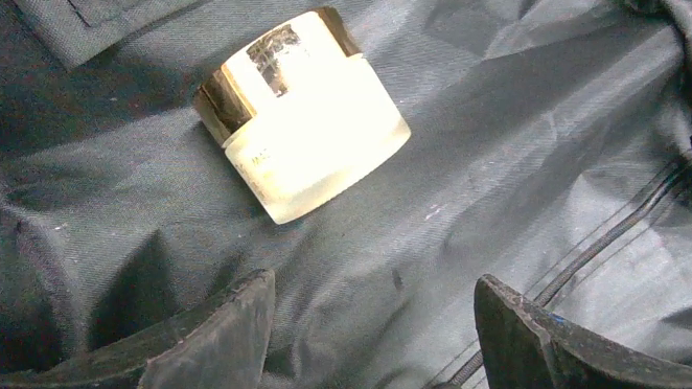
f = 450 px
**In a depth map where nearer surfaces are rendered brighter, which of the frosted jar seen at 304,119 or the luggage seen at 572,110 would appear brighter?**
the frosted jar

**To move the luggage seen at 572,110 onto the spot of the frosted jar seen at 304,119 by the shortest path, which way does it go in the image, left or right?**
left

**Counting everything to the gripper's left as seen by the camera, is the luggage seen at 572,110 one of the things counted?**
no

